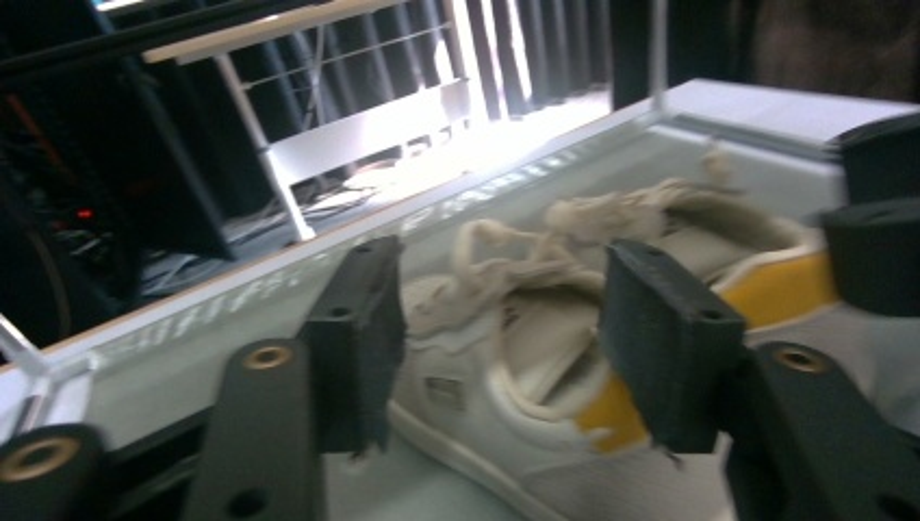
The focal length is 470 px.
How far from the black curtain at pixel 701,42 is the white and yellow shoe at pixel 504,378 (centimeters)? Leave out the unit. 174.0
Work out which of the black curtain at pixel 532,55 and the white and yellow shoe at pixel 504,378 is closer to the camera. white and yellow shoe
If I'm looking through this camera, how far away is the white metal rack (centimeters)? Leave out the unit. 155.5
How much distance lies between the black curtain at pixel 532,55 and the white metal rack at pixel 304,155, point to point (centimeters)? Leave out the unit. 124.5
